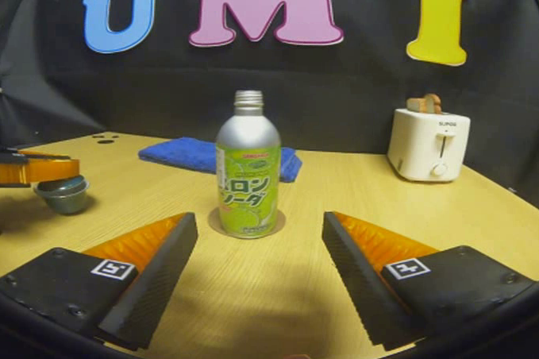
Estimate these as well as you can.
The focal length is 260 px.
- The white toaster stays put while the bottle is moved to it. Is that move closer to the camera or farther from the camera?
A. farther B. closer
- A
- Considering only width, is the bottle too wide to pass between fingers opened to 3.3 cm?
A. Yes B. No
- A
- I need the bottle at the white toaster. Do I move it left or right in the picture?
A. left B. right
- B
